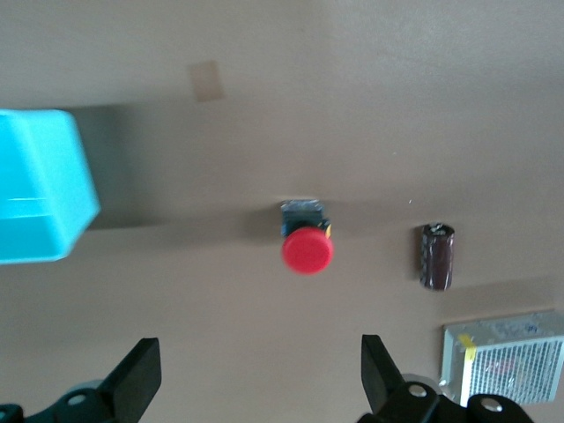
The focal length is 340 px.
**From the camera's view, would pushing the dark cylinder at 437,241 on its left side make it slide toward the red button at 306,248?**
no

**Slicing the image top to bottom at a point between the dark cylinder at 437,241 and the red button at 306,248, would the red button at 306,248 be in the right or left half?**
left

